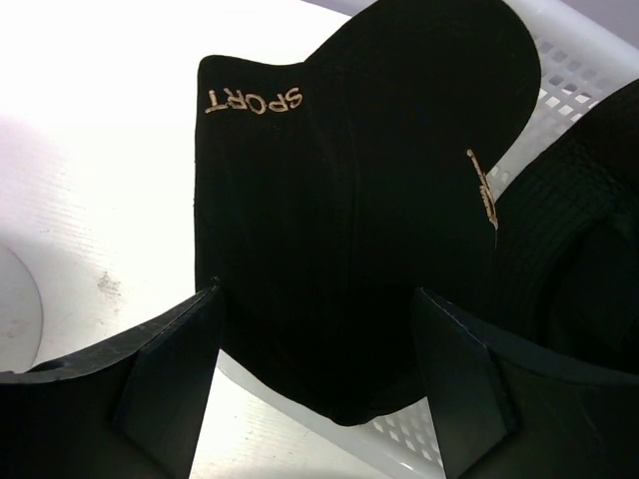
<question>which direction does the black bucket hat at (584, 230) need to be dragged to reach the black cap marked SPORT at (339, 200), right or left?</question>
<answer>left</answer>
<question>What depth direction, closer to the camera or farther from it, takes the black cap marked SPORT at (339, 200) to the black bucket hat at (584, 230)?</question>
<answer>farther</answer>
